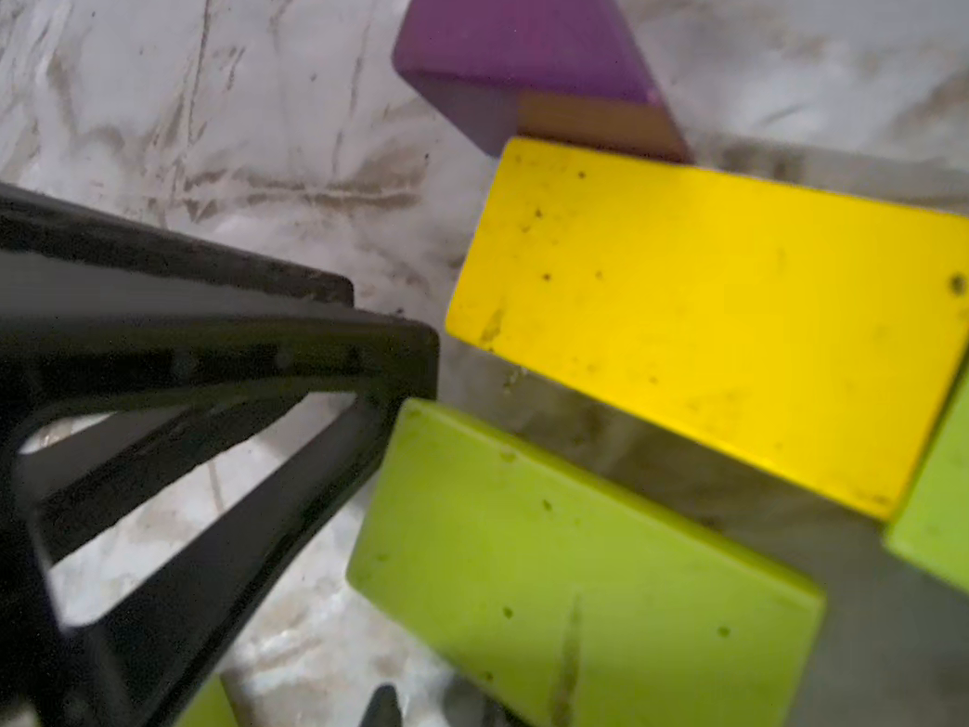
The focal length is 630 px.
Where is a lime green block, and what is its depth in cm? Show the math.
Pixel: (620, 623)
Endpoints: (524, 718), (631, 494)
Span in pixels = sqrt((631 - 524)^2 + (718 - 494)^2) = 248 px
Real span ≈ 3.0 cm
Depth = focal length * real span / span in pixels = 630 * 3.0 / 248 = 7.6 cm
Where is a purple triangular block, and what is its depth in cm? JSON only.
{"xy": [515, 46], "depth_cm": 7.7}
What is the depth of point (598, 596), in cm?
7.7
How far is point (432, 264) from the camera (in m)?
0.12
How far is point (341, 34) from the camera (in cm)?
14.0
